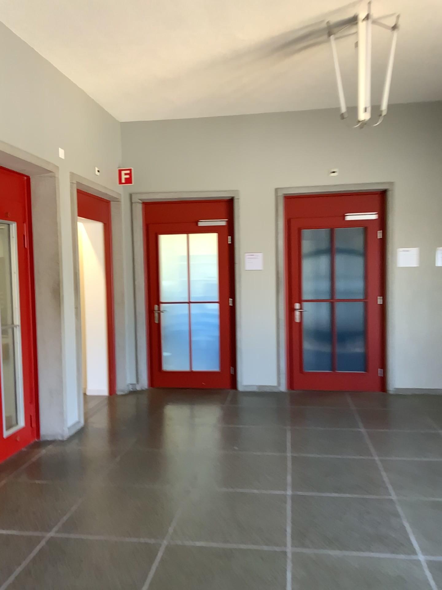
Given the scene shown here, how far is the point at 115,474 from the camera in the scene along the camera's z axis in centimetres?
361

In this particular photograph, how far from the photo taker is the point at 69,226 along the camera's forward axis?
450 centimetres

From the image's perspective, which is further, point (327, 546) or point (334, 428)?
point (334, 428)

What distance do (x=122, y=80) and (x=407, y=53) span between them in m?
2.64

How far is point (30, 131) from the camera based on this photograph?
3.93 m

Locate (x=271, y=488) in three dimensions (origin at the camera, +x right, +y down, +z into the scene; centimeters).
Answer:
(35, 136, 334)

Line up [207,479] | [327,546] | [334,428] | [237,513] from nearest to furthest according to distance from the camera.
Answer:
[327,546] → [237,513] → [207,479] → [334,428]

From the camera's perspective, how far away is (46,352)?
440 centimetres

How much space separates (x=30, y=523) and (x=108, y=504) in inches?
18.6

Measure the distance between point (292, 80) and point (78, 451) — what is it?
12.9 ft

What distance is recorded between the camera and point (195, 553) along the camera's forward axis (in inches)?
103

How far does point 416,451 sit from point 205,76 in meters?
3.80

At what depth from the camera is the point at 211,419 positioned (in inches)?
191

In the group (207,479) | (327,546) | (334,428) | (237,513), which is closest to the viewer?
(327,546)

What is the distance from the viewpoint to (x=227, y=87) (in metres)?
4.99

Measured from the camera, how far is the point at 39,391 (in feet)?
14.4

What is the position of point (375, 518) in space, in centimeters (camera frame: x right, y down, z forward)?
(92, 137, 292)

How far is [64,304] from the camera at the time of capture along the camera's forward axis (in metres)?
4.45

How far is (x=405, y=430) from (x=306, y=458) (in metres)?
1.15

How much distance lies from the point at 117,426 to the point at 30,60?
329 centimetres

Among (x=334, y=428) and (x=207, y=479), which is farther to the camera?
(x=334, y=428)

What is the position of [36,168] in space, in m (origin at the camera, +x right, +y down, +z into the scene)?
(-1.56, -1.03, 4.19)
